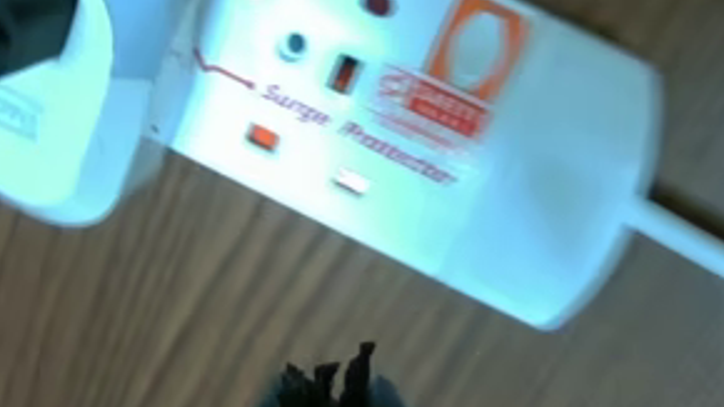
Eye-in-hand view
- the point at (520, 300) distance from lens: 19 centimeters
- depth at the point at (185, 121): 19 centimeters
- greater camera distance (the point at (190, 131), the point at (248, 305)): the point at (248, 305)
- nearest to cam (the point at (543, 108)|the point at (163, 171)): the point at (543, 108)
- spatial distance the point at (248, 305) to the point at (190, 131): 6 centimeters
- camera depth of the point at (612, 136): 17 centimeters
